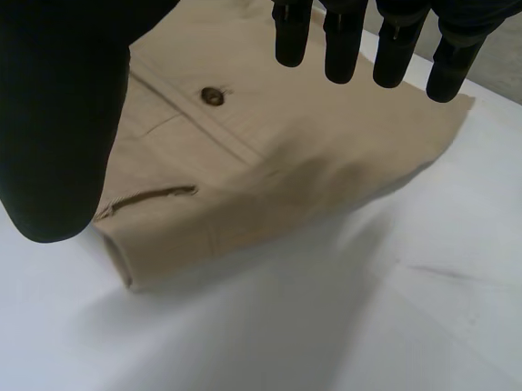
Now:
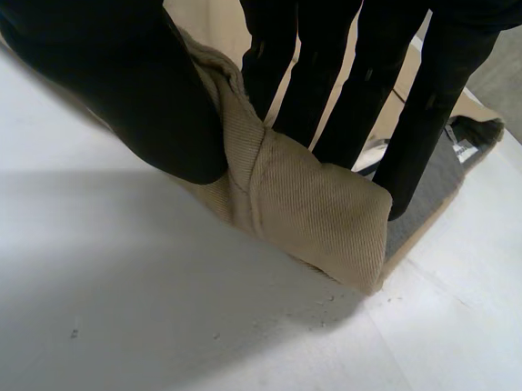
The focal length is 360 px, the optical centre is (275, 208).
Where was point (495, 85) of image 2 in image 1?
[428, 36]
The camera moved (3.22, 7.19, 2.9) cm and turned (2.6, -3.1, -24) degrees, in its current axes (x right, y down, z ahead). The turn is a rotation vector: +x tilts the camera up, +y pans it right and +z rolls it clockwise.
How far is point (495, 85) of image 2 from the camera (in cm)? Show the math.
Match in image 1: (428, 36)
Lens distortion: small
Without the rotation = (428, 36) rotated by (-2.6, 3.1, 24) degrees = (503, 132)
Disparity in y = 132 - 85 = 47 px
Pixels from centre = 132 - 208 = -76 px
Depth = (focal length * move down - pixels from centre * move ahead) / disparity = (360 * 7.19 - (-76) * 2.9) / 47 = (2588.4 - (-220.4)) / 47 = 2808.8 / 47 = 59.8 cm
